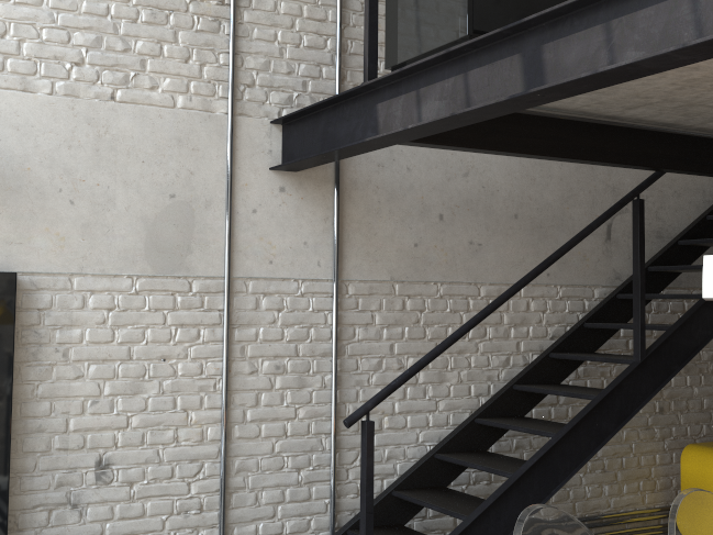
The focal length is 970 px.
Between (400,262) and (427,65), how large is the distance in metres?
1.71

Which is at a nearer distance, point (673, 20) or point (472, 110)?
point (673, 20)

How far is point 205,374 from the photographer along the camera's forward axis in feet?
15.1

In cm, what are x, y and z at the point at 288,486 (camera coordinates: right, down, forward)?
(-33, 106, 479)

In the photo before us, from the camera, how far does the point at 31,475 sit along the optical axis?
4239mm

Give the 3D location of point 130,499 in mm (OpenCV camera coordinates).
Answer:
(-1012, 1037, 4433)

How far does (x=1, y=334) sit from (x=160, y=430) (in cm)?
84

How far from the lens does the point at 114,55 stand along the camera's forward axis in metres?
4.44

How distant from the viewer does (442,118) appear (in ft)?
11.1

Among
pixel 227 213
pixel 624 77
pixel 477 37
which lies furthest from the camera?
pixel 227 213

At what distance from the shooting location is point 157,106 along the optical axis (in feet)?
14.9

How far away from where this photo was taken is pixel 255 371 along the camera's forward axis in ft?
15.5

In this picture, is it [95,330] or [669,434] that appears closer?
[95,330]

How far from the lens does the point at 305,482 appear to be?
190 inches

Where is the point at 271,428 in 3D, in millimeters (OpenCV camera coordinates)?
(-408, 780, 4751)

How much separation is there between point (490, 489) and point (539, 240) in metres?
1.42

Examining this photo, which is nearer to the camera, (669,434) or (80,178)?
(80,178)

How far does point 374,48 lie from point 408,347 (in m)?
1.77

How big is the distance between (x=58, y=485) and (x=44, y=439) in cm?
21

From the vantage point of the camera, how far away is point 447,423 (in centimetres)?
522

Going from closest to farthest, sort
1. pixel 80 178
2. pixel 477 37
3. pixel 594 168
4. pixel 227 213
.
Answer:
pixel 477 37
pixel 80 178
pixel 227 213
pixel 594 168

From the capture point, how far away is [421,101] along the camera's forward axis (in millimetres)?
3640

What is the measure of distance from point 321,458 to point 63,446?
4.10 ft
